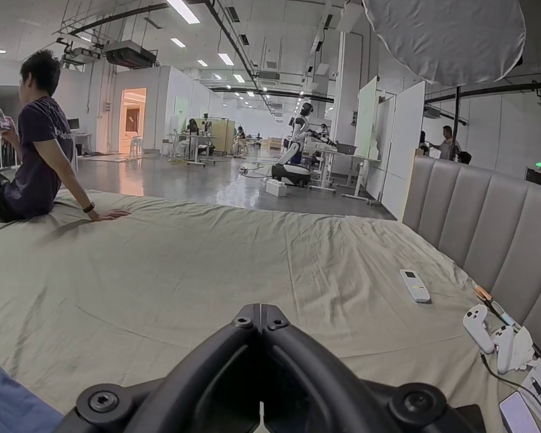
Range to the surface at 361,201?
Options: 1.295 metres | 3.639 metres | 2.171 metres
3.639 metres
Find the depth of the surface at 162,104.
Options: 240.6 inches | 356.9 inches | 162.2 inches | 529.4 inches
240.6 inches
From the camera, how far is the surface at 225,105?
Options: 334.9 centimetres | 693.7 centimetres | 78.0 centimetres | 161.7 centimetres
693.7 centimetres
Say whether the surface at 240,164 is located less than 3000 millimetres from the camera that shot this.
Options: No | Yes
No
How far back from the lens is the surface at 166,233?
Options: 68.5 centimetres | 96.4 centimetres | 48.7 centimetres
68.5 centimetres
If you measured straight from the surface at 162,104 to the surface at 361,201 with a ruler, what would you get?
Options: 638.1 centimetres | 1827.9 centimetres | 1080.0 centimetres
638.1 centimetres
